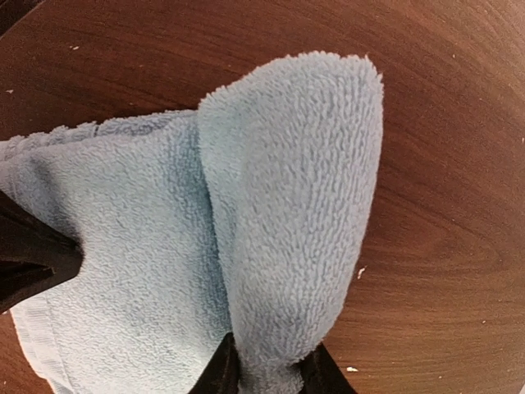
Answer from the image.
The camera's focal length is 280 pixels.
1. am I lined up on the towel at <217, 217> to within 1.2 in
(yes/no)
no
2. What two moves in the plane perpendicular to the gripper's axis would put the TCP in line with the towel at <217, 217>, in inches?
0.8 left / 1.4 up
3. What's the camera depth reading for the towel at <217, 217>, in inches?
4.2
